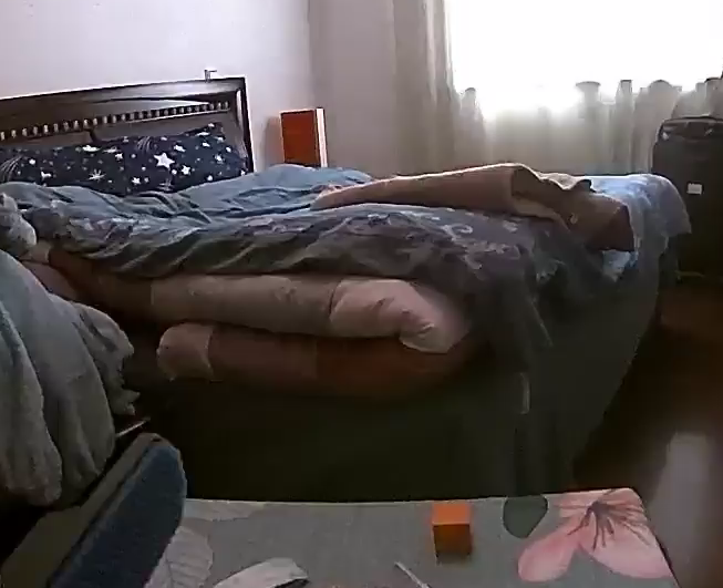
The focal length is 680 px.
Operator: Tell me: the spot at column 664, row 452 or the spot at column 291, row 547, which is nearer the camera? Answer in a sentence.
Robot: Between the spot at column 664, row 452 and the spot at column 291, row 547, the one closer to the camera is the spot at column 291, row 547.
Operator: Tell me: the spot at column 606, row 254 or the spot at column 215, row 184, which is nearer the camera? Answer in a sentence.
Robot: Between the spot at column 606, row 254 and the spot at column 215, row 184, the one closer to the camera is the spot at column 606, row 254.
Operator: Tell me: the spot at column 455, row 455 or the spot at column 495, row 506, which is nearer the camera? Answer in a sentence.
Robot: Between the spot at column 455, row 455 and the spot at column 495, row 506, the one closer to the camera is the spot at column 495, row 506.
Operator: Estimate how far the spot at column 664, row 452 lies from the spot at column 606, row 254 in the physical scene. (in centimeters) Answer in a sentence.
Robot: From the spot at column 606, row 254 to the spot at column 664, row 452 it is 63 centimetres.
Operator: the depth at the spot at column 426, row 69 in centimeters? Answer in a sentence.
Robot: The spot at column 426, row 69 has a depth from the camera of 348 centimetres.
